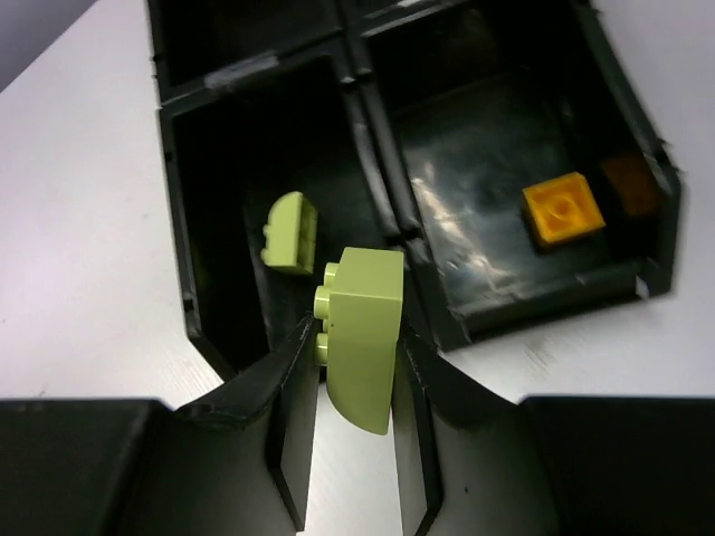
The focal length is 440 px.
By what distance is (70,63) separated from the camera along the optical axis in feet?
1.31

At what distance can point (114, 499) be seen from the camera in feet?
0.11

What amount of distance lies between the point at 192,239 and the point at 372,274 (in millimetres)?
153

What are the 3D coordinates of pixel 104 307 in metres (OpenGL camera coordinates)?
(-0.191, -0.032, -0.336)

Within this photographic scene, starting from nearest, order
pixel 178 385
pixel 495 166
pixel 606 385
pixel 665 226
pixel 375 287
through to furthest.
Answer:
1. pixel 375 287
2. pixel 665 226
3. pixel 606 385
4. pixel 495 166
5. pixel 178 385

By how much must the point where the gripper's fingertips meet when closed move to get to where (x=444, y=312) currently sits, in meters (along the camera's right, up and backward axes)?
(0.045, -0.002, -0.071)

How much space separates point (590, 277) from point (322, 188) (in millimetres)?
178

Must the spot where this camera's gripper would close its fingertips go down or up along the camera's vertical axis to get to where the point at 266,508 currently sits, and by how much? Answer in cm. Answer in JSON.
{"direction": "down", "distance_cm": 1.7}

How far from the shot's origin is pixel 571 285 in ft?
0.71

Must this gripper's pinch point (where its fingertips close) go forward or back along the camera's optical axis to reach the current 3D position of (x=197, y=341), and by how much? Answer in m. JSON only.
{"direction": "forward", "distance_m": 0.078}

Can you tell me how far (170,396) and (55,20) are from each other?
15.14 inches

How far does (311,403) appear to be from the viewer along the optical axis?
0.401 ft

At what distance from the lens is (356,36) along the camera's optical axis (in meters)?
0.24

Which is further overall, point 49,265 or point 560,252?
point 49,265

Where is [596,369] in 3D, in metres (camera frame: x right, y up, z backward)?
(0.137, -0.058, -0.247)

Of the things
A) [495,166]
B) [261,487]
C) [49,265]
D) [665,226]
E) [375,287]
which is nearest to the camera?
[261,487]

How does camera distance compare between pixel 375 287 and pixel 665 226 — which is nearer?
pixel 375 287

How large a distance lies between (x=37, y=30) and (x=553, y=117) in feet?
1.56

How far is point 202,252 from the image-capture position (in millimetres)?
249

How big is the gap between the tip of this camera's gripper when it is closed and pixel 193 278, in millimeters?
120

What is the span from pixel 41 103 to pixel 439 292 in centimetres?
41.0

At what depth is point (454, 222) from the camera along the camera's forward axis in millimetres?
282

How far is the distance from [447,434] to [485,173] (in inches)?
10.03

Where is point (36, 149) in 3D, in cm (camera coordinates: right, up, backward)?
(-28.3, 10.5, -38.9)

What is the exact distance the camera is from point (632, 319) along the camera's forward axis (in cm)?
24.7

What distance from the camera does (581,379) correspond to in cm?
24.7

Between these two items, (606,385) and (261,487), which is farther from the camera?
(606,385)
